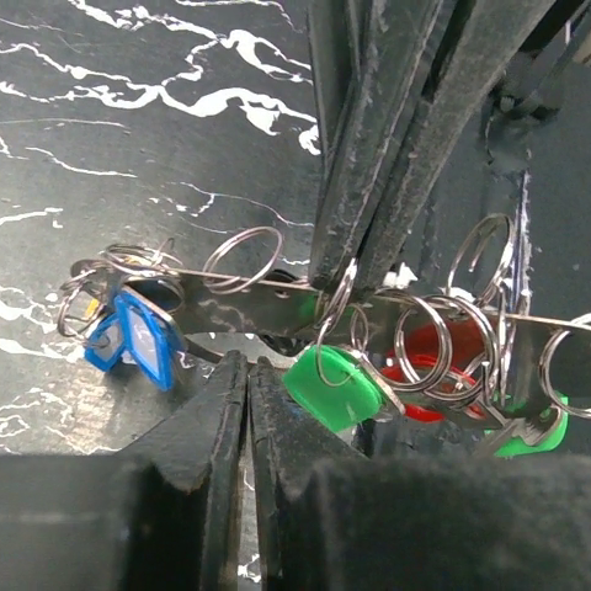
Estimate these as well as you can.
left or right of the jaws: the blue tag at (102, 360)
left
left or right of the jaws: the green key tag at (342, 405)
right
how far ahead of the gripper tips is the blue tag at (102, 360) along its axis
1.4 inches
